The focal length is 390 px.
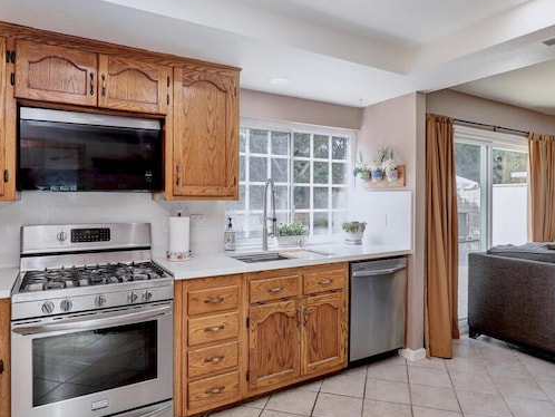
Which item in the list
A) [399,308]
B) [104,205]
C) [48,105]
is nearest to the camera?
[48,105]

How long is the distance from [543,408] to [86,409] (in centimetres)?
274

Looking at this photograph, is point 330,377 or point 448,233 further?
point 448,233

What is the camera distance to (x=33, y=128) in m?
2.19

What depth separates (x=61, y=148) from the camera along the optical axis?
2276 millimetres

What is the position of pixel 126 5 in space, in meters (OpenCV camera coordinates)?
(-0.71, -0.96, 1.84)

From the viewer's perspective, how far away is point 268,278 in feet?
8.65

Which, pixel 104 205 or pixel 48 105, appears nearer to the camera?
pixel 48 105

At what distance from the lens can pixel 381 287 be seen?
314cm

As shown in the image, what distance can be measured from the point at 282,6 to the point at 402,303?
2.44 m

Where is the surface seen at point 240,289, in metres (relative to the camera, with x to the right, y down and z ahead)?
(-0.24, 0.51, 2.52)

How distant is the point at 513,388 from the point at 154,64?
3286mm

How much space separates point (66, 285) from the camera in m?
2.01

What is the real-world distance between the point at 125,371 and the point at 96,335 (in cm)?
27

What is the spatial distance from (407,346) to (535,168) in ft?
9.11

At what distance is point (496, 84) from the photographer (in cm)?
363

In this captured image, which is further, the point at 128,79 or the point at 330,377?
the point at 330,377

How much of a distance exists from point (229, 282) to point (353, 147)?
2093mm

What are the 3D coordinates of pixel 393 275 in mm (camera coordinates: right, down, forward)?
(940, 541, 3197)

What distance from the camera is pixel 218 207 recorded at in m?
3.12

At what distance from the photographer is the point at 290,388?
110 inches

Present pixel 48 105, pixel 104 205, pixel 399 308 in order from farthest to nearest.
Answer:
pixel 399 308 → pixel 104 205 → pixel 48 105

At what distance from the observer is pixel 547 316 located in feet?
10.6
